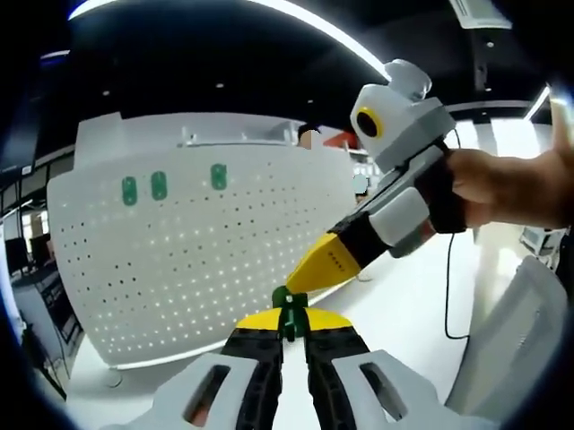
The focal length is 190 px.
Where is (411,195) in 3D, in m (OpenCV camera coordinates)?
(0.062, -0.012, 0.084)

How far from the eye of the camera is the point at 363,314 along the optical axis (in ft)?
1.159

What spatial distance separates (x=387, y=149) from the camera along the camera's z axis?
12.9 cm

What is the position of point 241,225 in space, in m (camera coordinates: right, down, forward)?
(-0.086, 0.011, 0.330)

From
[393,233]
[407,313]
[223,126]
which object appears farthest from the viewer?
[223,126]

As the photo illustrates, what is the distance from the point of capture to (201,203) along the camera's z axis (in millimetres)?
286

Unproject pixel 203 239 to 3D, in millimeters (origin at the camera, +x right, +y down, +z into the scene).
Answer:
(-144, 34, 290)

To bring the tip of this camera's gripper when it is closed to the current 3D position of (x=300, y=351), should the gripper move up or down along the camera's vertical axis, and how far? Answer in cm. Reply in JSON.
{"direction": "down", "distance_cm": 18.5}

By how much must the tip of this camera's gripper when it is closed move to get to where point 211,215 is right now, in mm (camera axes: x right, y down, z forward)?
(-129, -56, 173)

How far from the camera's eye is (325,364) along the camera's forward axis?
5.1 cm

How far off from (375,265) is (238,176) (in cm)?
52.0

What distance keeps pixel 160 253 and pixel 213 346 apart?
0.684 ft

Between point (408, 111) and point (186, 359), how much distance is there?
0.461m

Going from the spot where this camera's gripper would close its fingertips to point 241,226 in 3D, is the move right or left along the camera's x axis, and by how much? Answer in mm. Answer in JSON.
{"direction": "left", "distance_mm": 84}

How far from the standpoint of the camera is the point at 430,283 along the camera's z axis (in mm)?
386

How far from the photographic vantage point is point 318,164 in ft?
1.436

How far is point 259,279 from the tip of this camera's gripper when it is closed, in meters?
0.245

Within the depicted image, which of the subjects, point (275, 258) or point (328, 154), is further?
point (328, 154)

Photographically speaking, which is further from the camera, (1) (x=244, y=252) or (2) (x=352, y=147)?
(2) (x=352, y=147)

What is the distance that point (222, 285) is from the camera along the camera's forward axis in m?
0.310

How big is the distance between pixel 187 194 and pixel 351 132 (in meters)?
4.955

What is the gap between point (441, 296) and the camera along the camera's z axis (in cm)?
31.8

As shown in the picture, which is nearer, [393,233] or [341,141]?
[393,233]

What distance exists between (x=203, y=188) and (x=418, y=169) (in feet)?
0.965

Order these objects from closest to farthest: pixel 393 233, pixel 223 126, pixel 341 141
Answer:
1. pixel 393 233
2. pixel 223 126
3. pixel 341 141

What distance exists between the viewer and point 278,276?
1.243ft

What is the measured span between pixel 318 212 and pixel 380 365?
403 mm
